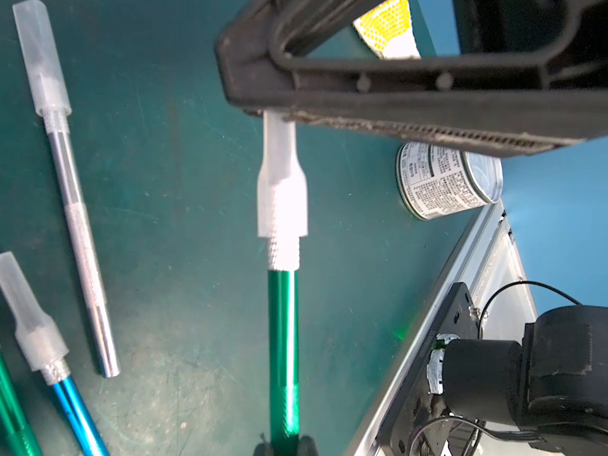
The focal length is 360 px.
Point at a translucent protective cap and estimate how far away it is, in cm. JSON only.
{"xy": [42, 63], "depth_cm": 13.7}
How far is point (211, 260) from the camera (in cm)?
18.3
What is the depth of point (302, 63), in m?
0.078
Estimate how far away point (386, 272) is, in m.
0.286
